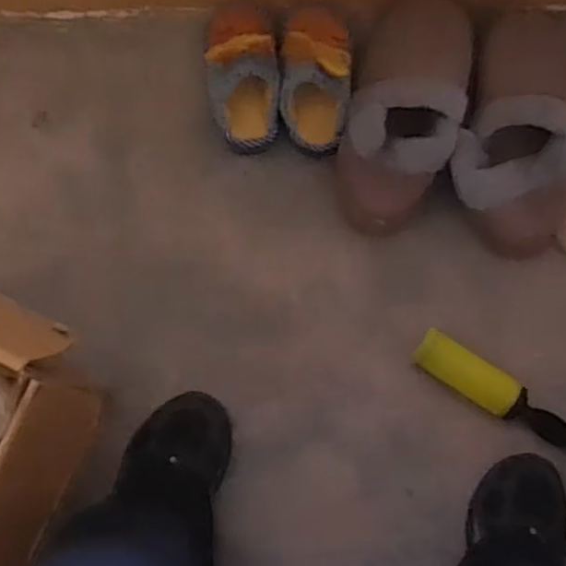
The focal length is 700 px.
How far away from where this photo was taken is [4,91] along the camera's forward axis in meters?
0.832

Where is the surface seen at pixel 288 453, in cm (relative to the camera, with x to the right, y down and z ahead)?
(0.6, 19.4, 78.4)

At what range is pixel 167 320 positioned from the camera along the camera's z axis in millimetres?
820

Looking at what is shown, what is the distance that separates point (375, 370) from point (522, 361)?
0.597 ft

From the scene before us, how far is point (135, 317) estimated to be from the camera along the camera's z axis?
820mm

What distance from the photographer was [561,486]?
715 mm

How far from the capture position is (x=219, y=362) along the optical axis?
812 mm

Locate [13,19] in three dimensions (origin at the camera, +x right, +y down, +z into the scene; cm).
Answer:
(-30.8, -30.1, 82.9)

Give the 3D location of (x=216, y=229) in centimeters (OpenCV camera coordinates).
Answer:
(-7.7, -6.2, 81.6)

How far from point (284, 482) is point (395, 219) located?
32.1 centimetres

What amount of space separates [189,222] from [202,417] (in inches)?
9.00

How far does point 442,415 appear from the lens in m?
0.752

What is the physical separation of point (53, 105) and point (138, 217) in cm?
16.2

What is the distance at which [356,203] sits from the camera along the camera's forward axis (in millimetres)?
785

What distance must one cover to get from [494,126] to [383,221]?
6.04 inches

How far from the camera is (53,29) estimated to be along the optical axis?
32.36 inches

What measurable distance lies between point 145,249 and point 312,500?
13.59 inches

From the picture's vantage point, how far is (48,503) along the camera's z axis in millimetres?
626
